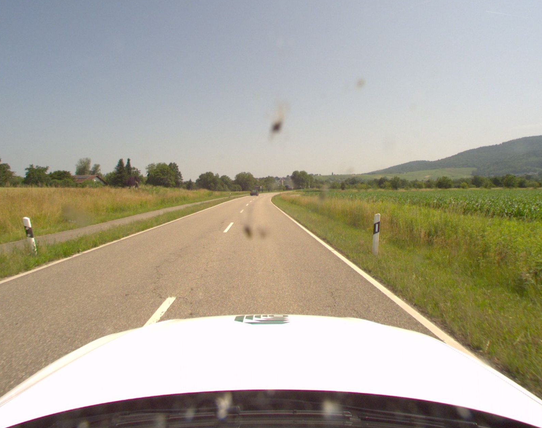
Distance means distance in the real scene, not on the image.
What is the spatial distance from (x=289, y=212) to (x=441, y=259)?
15590 millimetres

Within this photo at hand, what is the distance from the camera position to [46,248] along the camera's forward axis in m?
7.59

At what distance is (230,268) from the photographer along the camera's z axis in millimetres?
6653

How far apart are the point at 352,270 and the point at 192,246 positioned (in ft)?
15.0

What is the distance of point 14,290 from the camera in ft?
16.7

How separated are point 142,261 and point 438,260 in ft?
21.3

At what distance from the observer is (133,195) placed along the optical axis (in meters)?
31.0

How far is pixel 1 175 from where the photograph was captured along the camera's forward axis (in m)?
71.2

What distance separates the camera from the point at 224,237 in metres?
11.2

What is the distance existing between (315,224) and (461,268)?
7708 mm

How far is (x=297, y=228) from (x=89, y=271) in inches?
350

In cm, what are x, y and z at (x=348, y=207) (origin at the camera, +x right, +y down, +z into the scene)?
(353, -35, 1532)

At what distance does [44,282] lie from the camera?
5.57 meters

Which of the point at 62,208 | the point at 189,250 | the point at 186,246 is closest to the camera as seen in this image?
the point at 189,250

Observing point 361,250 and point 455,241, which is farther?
point 455,241

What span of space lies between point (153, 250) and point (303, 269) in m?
4.18

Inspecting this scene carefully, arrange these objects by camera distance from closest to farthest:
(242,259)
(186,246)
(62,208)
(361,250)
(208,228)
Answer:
(242,259) < (361,250) < (186,246) < (208,228) < (62,208)

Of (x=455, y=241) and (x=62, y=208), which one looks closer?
(x=455, y=241)

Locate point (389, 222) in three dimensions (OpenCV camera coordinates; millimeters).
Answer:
(4161, 287, 11852)

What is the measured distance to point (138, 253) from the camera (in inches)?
322

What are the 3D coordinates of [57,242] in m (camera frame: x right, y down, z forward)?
(-5.56, 0.72, 8.41)

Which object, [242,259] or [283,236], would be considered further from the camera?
[283,236]

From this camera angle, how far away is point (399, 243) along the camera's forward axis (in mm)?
9584
